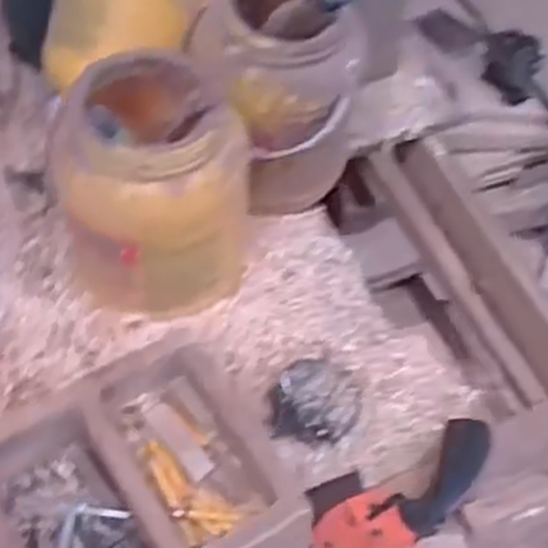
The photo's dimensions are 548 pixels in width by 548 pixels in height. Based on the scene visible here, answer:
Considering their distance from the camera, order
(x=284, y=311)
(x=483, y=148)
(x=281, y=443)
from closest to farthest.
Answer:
(x=281, y=443) < (x=284, y=311) < (x=483, y=148)

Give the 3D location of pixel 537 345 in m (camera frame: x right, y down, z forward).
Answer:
(0.263, 0.071, 0.913)

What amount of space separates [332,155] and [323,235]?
82mm

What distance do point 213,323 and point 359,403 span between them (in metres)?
0.148

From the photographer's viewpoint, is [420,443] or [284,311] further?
[284,311]

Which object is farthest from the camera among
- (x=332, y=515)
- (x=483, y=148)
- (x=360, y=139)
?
(x=483, y=148)

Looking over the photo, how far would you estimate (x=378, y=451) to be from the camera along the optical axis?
800 millimetres

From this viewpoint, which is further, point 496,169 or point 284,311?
point 496,169

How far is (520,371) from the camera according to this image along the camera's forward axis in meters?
0.897

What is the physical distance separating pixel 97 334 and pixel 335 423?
0.226 m

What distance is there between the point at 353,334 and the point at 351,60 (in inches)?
9.90

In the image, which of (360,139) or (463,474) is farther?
(360,139)

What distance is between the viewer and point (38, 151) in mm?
924

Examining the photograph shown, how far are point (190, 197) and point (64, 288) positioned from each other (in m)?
0.186

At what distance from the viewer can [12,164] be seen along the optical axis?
90.4 cm

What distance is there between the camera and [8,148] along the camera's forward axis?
36.02 inches

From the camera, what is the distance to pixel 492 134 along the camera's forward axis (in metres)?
1.234

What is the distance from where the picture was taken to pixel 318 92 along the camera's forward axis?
2.642 ft

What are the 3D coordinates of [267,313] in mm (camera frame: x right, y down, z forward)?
(-6, 38, 878)

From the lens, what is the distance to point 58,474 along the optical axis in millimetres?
715

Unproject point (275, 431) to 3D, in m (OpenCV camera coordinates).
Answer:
(0.001, 0.136, 0.800)

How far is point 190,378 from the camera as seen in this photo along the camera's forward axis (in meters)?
0.709
